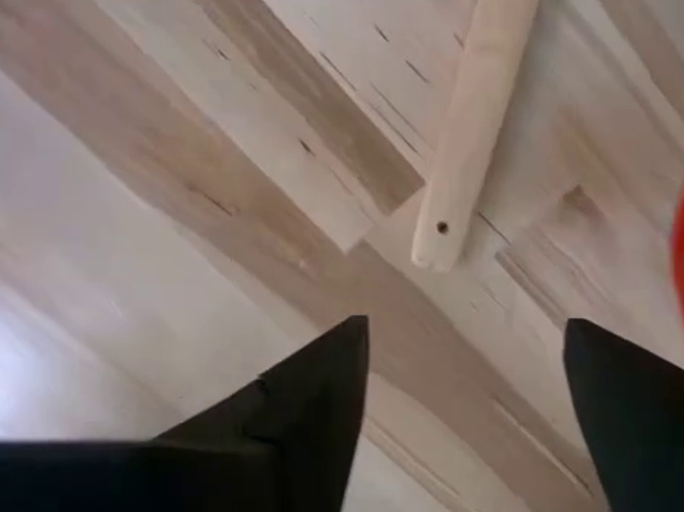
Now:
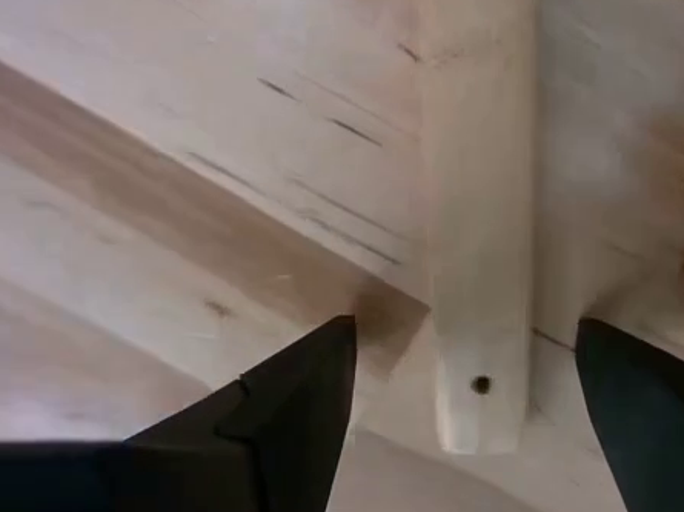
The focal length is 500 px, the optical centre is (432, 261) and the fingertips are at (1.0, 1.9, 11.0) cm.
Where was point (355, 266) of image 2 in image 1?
[394, 147]
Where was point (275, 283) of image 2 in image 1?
[342, 141]
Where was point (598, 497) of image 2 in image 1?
[486, 322]
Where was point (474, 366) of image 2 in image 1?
[442, 215]
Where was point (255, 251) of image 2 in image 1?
[339, 120]
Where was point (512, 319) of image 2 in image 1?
[468, 196]
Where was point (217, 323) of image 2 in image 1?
[304, 155]
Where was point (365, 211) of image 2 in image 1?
[408, 118]
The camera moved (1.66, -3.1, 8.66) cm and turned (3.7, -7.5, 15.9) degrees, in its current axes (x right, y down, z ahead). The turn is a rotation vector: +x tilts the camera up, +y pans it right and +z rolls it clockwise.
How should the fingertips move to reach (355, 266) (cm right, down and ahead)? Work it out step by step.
In image 1: (394, 147)
Lens distortion: small
Without the rotation = (394, 147) rotated by (-3.7, 7.5, -15.9) degrees = (434, 186)
Disparity in y = 186 - 266 = -80 px
Pixels from centre = 186 - 261 = -75 px
Depth = (focal length * move down - pixels from centre * move ahead) / disparity = (500 * (-3.1) - (-75) * 8.66) / (-80) = (-1550 - (-649.5)) / (-80) = -900.5 / (-80) = 11.3 cm
Right of the camera = (x - centre x) * depth / focal length = (355 - 432) * 11.3 / 500 = -1.7 cm
Down from the camera = (y - centre y) * depth / focal length = (266 - 261) * 11.3 / 500 = 0.1 cm
From the fingertips = (right, down, depth) - fingertips = (-1.7, 0.1, 11.3) - (1.0, 1.9, 11.0) = (-2.7, -1.8, 0.3) cm
If I closed now, would that point be between the fingertips? maybe
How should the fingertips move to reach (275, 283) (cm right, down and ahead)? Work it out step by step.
In image 1: (342, 141)
Lens distortion: small
Without the rotation = (342, 141) rotated by (-3.7, 7.5, -15.9) degrees = (384, 196)
Disparity in x = 384 - 275 = 109 px
Pixels from centre = 384 - 432 = -48 px
Depth = (focal length * move right - pixels from centre * move ahead) / disparity = (500 * 1.66 - (-48) * 8.66) / 109 = (830 - (-415.68)) / 109 = 1245.68 / 109 = 11.4 cm
Right of the camera = (x - centre x) * depth / focal length = (275 - 432) * 11.4 / 500 = -3.6 cm
Down from the camera = (y - centre y) * depth / focal length = (283 - 261) * 11.4 / 500 = 0.5 cm
From the fingertips = (right, down, depth) - fingertips = (-3.6, 0.5, 11.4) - (1.0, 1.9, 11.0) = (-4.6, -1.4, 0.4) cm
If I closed now, would that point be between the fingertips? maybe
